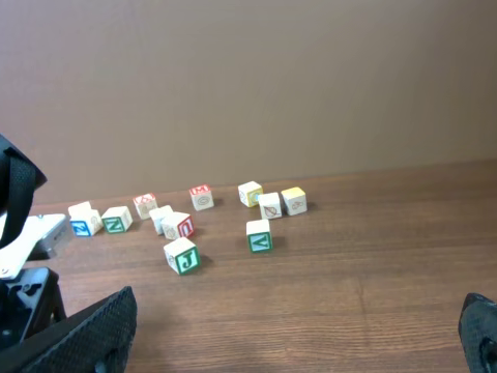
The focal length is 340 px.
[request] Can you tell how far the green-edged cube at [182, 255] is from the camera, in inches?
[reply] 16.0
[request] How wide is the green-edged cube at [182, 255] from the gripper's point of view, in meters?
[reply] 0.036
